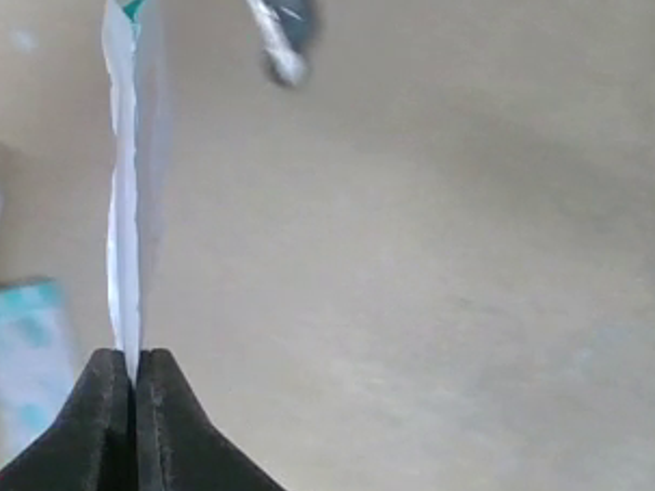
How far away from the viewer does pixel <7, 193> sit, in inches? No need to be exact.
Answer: 11 inches
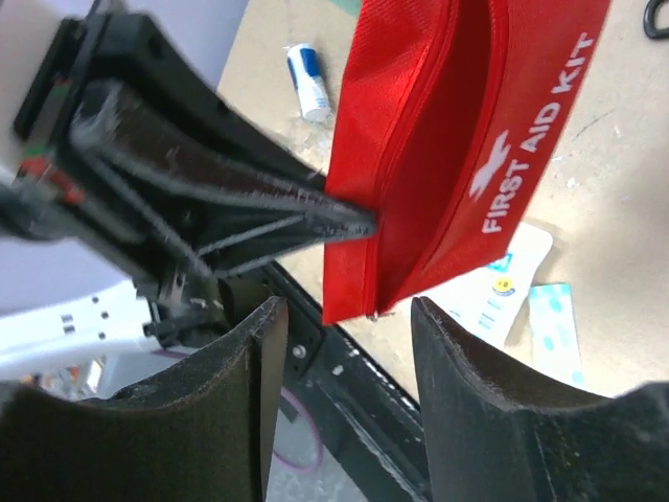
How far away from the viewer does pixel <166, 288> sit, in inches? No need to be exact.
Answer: 8 inches
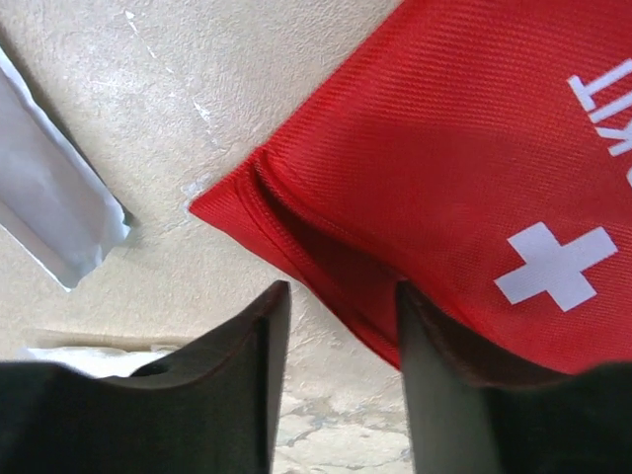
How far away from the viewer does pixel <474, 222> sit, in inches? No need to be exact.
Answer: 5 inches
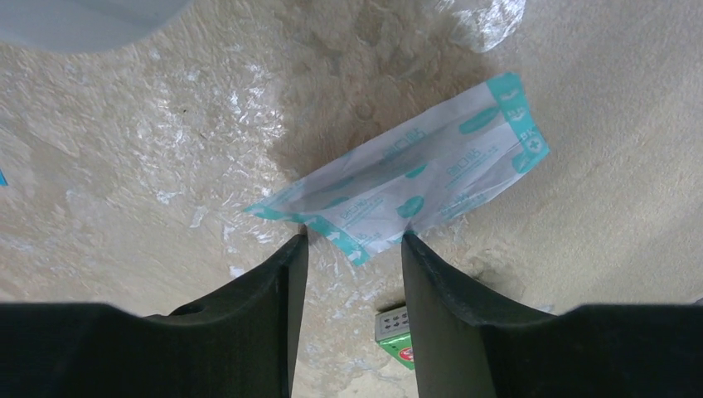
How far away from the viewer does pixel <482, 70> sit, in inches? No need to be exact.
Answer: 4 inches
